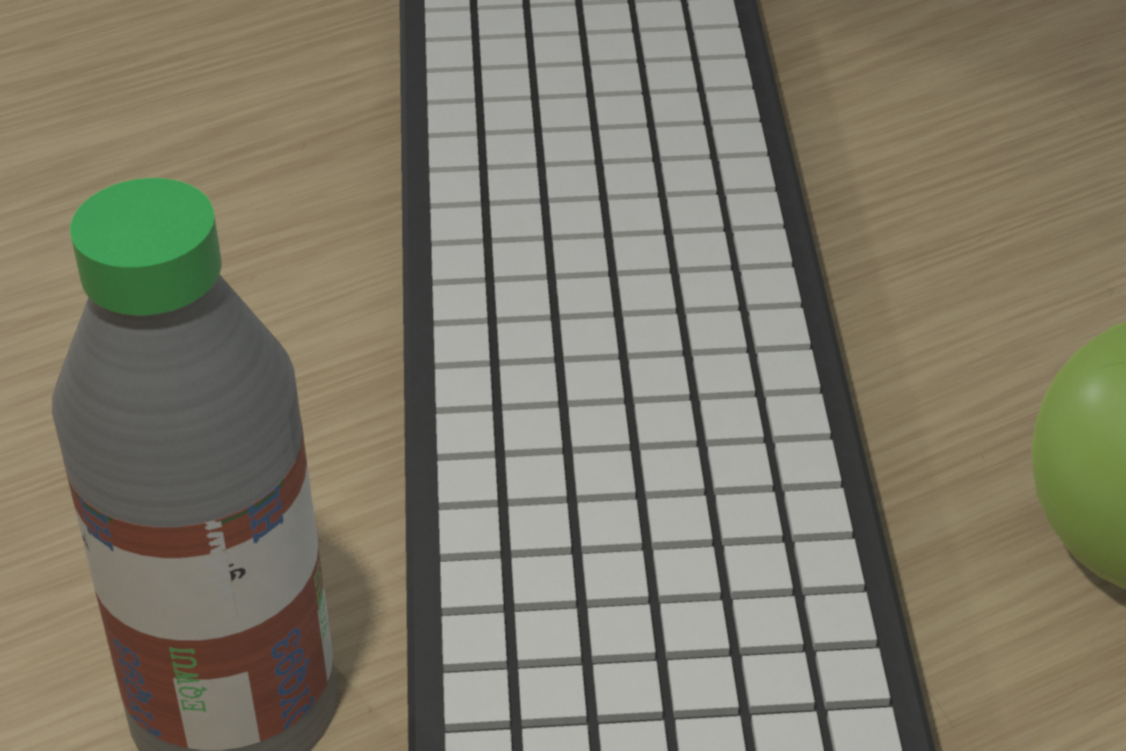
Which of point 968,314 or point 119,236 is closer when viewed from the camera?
point 119,236

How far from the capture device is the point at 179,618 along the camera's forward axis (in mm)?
485

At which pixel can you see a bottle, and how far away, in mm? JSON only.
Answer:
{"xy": [191, 484], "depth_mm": 456}

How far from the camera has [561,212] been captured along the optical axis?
67.0 cm

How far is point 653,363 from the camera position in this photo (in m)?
0.617

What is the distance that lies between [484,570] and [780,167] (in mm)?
201

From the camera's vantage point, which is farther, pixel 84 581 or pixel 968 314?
pixel 968 314

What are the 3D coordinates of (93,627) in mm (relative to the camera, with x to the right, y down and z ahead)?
(-127, 68, 568)

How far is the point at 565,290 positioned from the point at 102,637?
0.175 m

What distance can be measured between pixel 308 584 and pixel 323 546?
8.4 cm

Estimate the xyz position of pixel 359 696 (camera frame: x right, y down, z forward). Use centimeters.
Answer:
(-5.3, 8.4, 54.9)

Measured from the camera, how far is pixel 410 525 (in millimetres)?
576

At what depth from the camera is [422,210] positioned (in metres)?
0.677

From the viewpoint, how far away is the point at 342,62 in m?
0.763

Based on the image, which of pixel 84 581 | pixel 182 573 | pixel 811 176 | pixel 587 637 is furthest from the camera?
pixel 811 176

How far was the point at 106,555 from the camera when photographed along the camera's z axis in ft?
1.571

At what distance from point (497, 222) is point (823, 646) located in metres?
0.194

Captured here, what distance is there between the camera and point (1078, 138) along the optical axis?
724 millimetres
